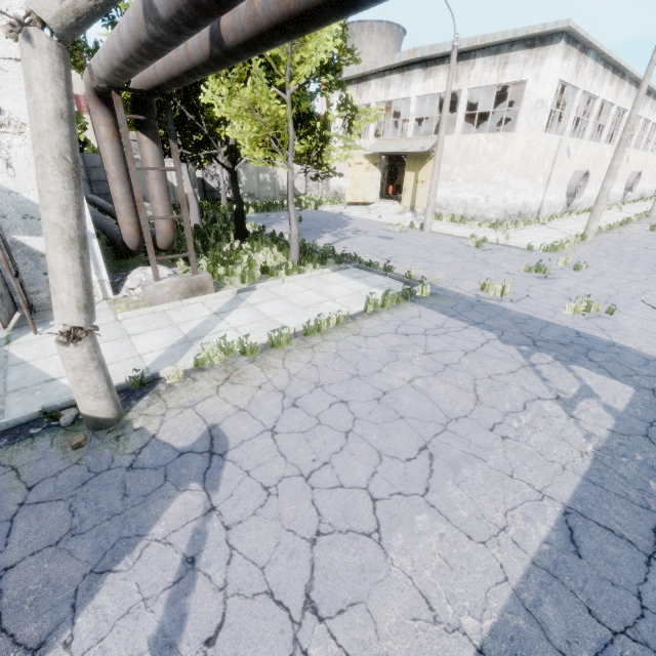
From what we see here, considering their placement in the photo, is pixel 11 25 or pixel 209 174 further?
pixel 209 174

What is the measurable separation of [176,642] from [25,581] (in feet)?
5.30

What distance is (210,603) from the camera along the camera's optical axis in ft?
9.55

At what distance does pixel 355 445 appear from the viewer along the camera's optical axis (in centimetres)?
458

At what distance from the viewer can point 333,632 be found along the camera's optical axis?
2748 millimetres

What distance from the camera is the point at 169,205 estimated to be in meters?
9.73

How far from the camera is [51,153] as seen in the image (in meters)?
3.39

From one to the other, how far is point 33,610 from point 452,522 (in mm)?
4014

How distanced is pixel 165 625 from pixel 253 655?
798 millimetres

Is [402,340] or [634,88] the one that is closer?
[402,340]

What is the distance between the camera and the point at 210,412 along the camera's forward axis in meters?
5.11

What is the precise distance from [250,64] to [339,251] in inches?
281

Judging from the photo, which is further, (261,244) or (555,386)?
(261,244)

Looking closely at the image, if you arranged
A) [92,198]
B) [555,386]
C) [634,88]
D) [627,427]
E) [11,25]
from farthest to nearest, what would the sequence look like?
[634,88], [92,198], [555,386], [627,427], [11,25]

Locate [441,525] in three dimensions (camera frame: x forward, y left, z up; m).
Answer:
(3.59, -1.24, -2.16)

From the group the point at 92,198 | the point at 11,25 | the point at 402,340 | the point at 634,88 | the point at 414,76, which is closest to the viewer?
the point at 11,25

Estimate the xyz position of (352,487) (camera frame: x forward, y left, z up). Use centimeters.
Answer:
(399, -29, -194)

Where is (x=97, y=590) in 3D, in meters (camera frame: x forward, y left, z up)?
(2.97, 2.09, -2.38)

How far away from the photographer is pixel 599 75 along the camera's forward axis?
2155 centimetres

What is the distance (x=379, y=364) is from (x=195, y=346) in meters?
3.84

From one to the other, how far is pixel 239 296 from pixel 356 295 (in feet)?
11.2

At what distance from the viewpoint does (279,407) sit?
5.25 metres

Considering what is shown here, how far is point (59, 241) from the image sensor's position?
145 inches
